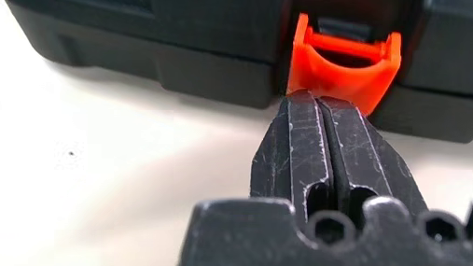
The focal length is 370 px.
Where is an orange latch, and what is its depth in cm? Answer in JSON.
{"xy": [362, 85], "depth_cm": 9.7}
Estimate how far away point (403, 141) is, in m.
0.126
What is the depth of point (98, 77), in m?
0.131
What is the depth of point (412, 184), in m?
0.062
